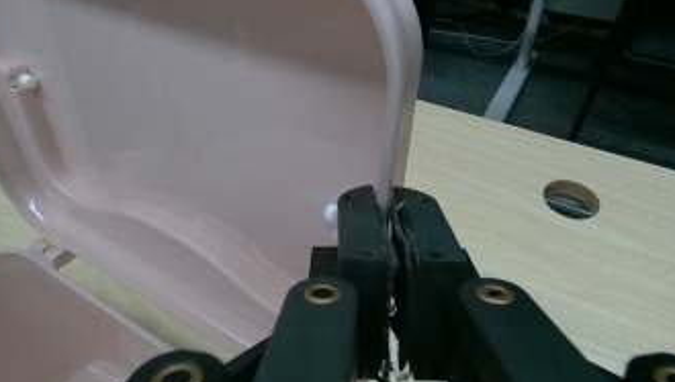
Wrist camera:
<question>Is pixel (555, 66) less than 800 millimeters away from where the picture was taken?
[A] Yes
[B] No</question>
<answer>[B] No</answer>
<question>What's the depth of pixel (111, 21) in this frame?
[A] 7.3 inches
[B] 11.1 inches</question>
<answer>[A] 7.3 inches</answer>
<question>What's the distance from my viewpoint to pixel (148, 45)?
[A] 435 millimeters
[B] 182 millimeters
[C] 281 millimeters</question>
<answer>[B] 182 millimeters</answer>
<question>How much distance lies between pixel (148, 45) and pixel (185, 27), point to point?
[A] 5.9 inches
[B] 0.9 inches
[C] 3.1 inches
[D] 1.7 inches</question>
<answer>[B] 0.9 inches</answer>
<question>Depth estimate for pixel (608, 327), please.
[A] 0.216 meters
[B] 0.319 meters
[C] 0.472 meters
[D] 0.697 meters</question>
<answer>[B] 0.319 meters</answer>
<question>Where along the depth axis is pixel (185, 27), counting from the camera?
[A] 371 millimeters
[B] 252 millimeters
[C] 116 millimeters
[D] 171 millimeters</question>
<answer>[D] 171 millimeters</answer>
